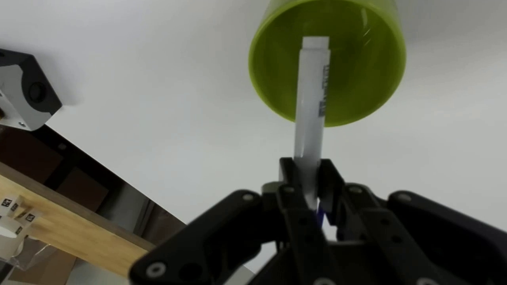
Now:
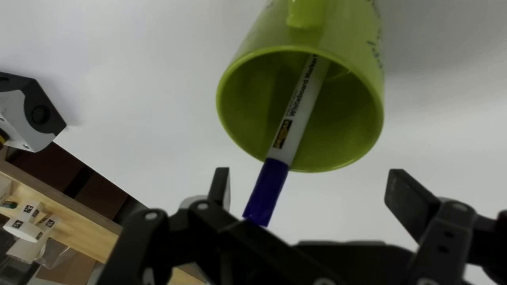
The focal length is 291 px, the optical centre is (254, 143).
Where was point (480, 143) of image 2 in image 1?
[468, 112]
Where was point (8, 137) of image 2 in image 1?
[3, 115]
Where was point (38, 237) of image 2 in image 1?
[17, 232]
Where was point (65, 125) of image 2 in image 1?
[60, 104]
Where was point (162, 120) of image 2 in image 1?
[166, 97]
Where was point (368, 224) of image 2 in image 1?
hidden
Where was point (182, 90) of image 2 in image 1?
[189, 65]
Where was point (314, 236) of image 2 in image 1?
hidden
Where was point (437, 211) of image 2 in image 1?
on the gripper
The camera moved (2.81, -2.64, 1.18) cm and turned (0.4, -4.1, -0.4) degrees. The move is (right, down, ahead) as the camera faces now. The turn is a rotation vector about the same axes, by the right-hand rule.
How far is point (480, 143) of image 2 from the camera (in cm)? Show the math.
Same point in image 1: (468, 112)
Lens distortion: small
Without the rotation = (468, 112) rotated by (-0.4, 4.1, 0.4) degrees = (502, 114)
Parallax in y = 114 − 143 = -29 px
Pixels from centre = 114 − 143 = -29 px
Depth = (focal length × move down − pixels from centre × move ahead) ÷ parallax = (291 × (-2.64) − (-29) × 1.18) ÷ (-29) = (-768.24 − (-34.22)) ÷ (-29) = -734.02 ÷ (-29) = 25.3 cm
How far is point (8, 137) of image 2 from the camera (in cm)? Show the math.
Same point in image 1: (3, 115)
Lens distortion: small
Without the rotation = (3, 115) rotated by (-0.4, 4.1, 0.4) degrees = (38, 117)
Parallax in x = 38 − 8 = 30 px
Pixels from centre = 38 − 254 = -216 px
Depth = (focal length × move right − pixels from centre × move ahead) ÷ parallax = (291 × 2.81 − (-216) × 1.18) ÷ 30 = (817.71 − (-254.88)) ÷ 30 = 1072.59 ÷ 30 = 35.8 cm
